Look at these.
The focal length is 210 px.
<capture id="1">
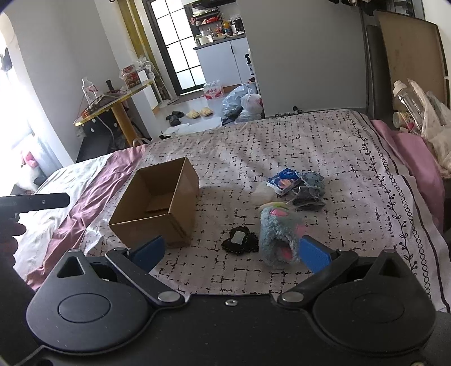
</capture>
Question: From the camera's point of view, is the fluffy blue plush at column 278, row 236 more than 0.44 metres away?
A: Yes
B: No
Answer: B

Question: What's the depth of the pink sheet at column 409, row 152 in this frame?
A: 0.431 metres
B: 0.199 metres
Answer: A

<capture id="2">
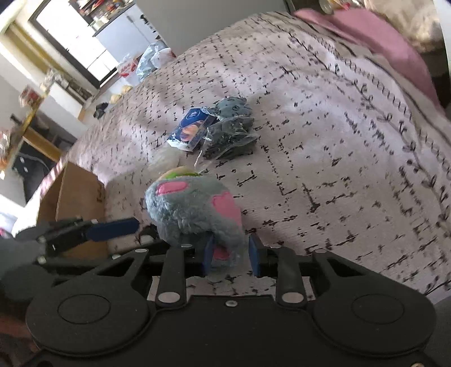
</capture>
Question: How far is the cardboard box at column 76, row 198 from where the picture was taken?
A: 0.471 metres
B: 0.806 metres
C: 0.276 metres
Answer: C

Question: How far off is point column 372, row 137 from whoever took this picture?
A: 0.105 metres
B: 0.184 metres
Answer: B

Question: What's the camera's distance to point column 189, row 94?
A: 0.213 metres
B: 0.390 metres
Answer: B

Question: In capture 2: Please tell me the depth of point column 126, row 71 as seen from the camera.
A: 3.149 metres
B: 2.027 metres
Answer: B

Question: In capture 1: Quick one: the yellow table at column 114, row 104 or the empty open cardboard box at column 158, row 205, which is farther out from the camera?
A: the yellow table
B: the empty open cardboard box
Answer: A

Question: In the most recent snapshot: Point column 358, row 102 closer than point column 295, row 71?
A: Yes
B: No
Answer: A

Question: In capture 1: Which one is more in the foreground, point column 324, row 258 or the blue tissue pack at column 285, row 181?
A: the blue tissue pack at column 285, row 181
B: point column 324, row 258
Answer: B

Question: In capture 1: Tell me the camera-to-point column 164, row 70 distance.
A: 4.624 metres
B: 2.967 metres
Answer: B

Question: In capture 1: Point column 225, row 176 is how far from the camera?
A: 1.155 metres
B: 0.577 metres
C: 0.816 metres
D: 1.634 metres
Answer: B

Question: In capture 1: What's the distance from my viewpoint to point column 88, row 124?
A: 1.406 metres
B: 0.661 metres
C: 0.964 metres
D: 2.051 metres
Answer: A

